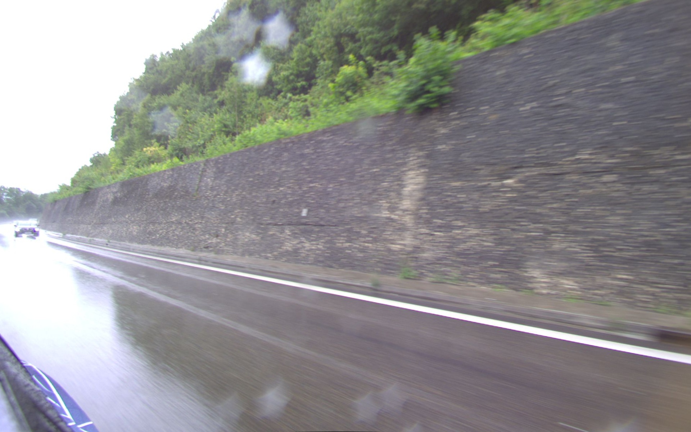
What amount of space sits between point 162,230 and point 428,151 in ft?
48.2

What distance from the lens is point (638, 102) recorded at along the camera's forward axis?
5.87m

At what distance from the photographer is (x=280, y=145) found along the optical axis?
12846mm

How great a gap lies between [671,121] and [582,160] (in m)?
1.23

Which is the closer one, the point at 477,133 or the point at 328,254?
the point at 477,133

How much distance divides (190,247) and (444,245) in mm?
11451

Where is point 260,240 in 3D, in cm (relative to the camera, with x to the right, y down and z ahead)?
(-266, 82, 1197)

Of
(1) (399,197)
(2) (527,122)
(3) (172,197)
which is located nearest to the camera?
(2) (527,122)

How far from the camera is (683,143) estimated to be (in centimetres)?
533

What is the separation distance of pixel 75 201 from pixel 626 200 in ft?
151

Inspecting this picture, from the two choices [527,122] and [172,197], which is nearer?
[527,122]

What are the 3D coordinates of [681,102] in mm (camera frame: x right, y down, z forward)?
(5191, -1653, 5457)

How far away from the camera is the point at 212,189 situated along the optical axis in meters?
15.4

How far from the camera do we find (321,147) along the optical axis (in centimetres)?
1111

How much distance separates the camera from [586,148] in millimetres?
6151

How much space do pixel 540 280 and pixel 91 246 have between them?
932 inches

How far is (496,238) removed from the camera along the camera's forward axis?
6.74 meters

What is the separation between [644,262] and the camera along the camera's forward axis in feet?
17.2

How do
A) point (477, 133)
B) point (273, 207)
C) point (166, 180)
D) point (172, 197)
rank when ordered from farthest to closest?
point (166, 180), point (172, 197), point (273, 207), point (477, 133)

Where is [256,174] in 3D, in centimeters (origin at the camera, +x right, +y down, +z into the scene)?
(-308, -145, 1321)

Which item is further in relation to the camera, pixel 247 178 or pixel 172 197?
pixel 172 197

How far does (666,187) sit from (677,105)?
1261mm

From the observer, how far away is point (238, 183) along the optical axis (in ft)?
45.8
